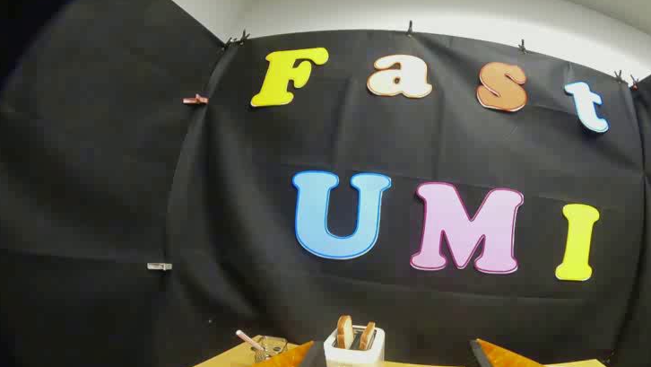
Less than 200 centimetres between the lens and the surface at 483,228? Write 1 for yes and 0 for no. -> 1
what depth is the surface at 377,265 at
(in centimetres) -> 79.9 centimetres.
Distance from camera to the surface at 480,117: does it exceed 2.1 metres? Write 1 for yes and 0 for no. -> 0
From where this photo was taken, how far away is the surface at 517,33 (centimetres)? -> 99.5 centimetres.
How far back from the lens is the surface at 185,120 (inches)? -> 42.9 inches.
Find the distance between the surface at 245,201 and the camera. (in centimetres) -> 94.4 centimetres.
